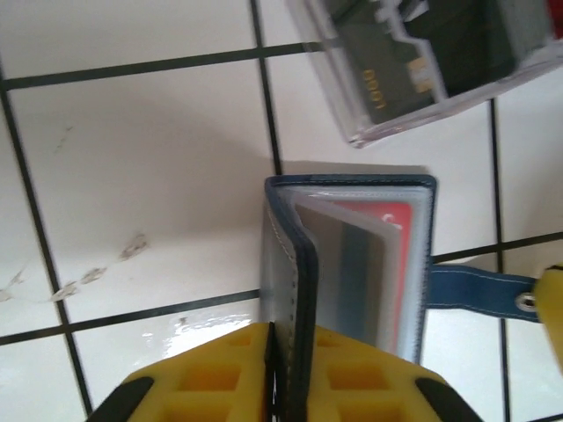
What's the range from the camera to the surface at x=383, y=314 in centimetres?

15.5cm

What's the depth to the surface at x=339, y=90 in centimetres?

14.3cm

quick q: the dark card at x=387, y=83 under 9cm from the cam?

no

Give me the depth of the surface at x=505, y=192. [centimetres]

16.1cm

